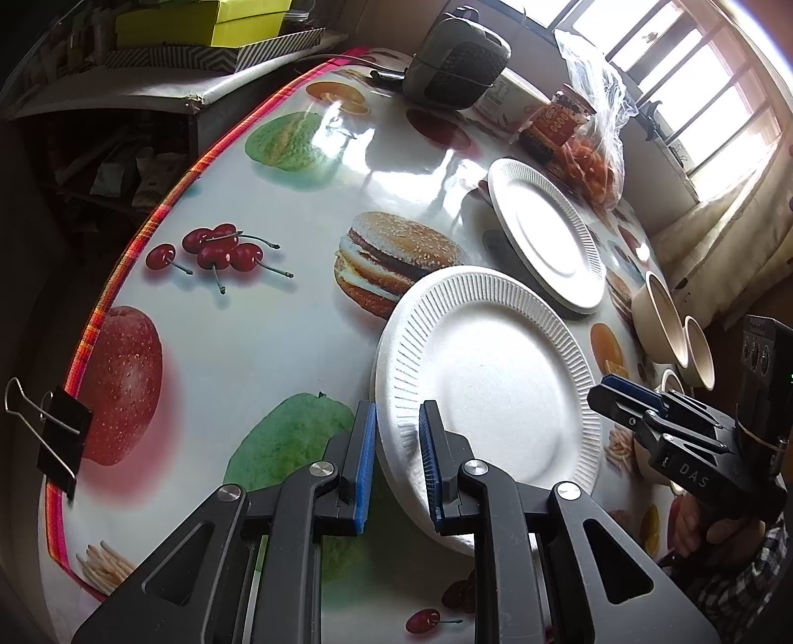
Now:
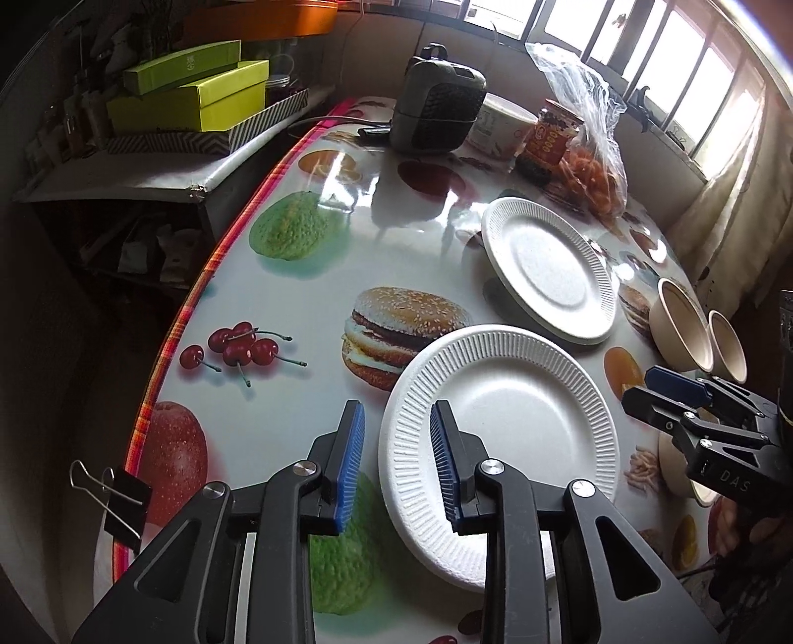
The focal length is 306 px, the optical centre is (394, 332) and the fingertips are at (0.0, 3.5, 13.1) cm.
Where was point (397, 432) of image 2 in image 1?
[395, 375]
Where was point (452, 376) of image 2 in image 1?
[448, 314]
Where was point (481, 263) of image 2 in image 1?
[481, 213]
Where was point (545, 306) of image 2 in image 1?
[541, 267]
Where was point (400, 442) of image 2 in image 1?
[398, 386]
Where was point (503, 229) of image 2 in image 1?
[507, 187]
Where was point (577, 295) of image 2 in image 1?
[570, 267]
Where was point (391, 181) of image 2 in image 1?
[398, 122]
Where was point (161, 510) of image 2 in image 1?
[100, 442]
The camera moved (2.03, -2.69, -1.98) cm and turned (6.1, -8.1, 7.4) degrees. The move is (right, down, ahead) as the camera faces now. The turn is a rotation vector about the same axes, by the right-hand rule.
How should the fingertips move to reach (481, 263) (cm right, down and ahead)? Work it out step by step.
In image 1: (481, 213)
Lens distortion: too large to triangulate
Depth by eye ≈ 26.1 cm
Right of the camera ≈ 7.8 cm
Down from the camera ≈ -6.2 cm
Offset = (right, down, depth) − fingertips = (7.8, -6.2, 26.1) − (0.0, 3.5, 13.1) = (7.8, -9.7, 13.0) cm
Between the fingers? no
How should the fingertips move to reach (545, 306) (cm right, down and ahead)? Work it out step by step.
In image 1: (541, 267)
Lens distortion: large, but it mostly cancels out here
With the camera's turn undone = (541, 267) rotated by (-6.1, 8.1, -7.4) degrees = (586, 274)
Disparity in x = 586 − 545 = 41 px
Pixels from centre = 586 − 394 = 192 px
Depth = (focal length × move right − pixels from centre × move ahead) / disparity = (306 × 2.03 − 192 × (-1.98)) / 41 = (621.18 − (-380.16)) / 41 = 1001.34 / 41 = 24.4 cm
Right of the camera ≈ 13.2 cm
Down from the camera ≈ -2.3 cm
Offset = (right, down, depth) − fingertips = (13.2, -2.3, 24.4) − (0.0, 3.5, 13.1) = (13.2, -5.8, 11.3) cm
Between the fingers? no
